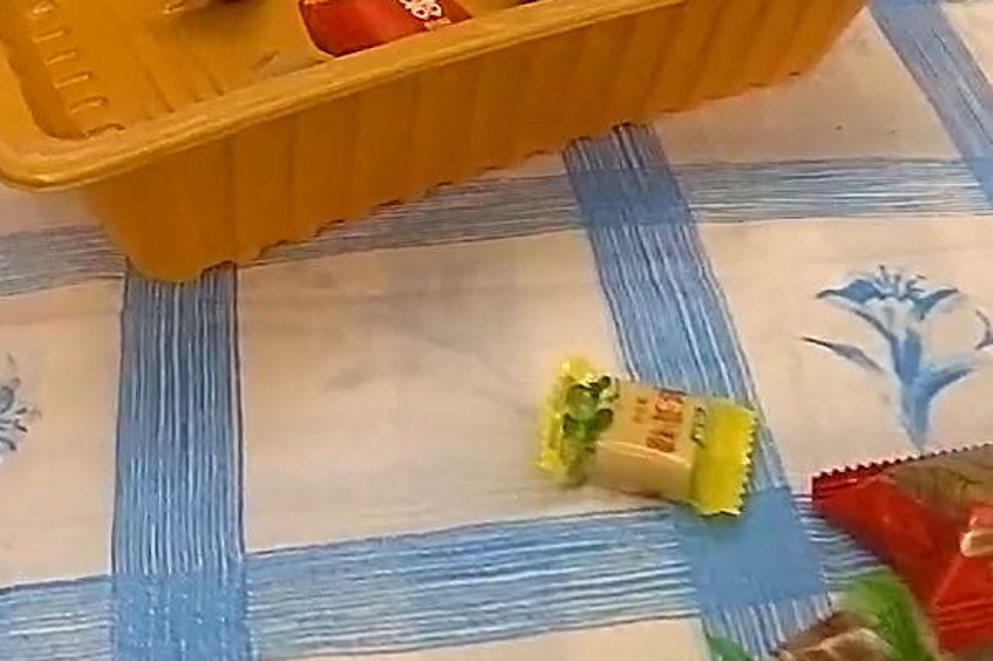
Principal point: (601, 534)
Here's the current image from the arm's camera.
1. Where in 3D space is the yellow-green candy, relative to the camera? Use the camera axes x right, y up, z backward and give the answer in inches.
0.8, 0.2, -10.3
